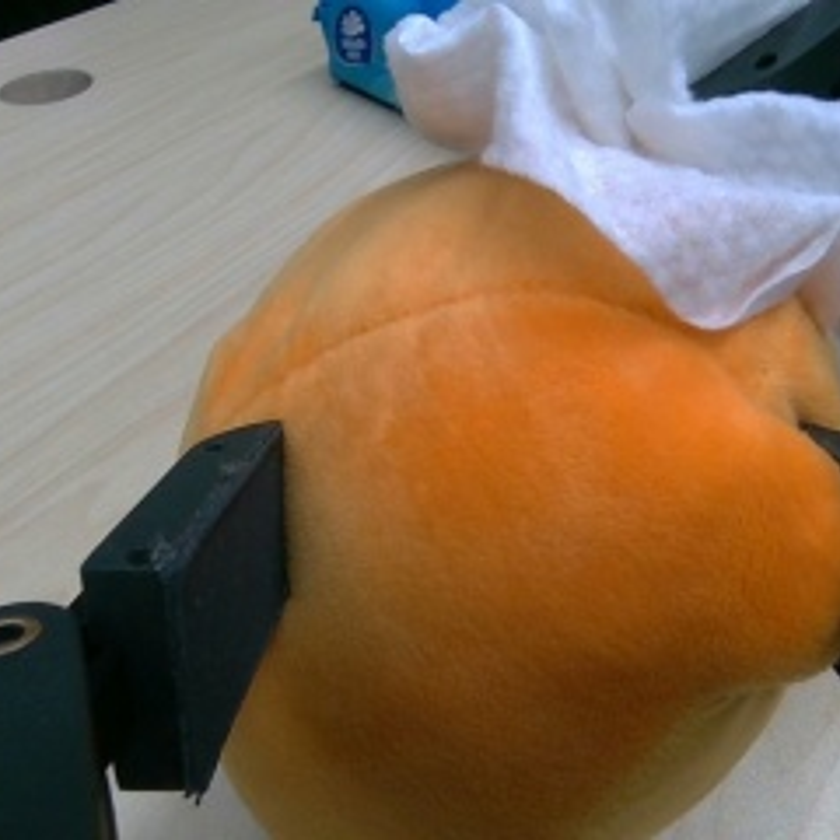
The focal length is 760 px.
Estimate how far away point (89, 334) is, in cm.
26.2
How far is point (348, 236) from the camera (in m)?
0.096
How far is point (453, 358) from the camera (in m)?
0.079
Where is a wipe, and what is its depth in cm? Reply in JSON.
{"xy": [771, 197], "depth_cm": 8.9}
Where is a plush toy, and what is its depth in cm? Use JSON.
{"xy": [575, 526], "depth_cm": 7.3}
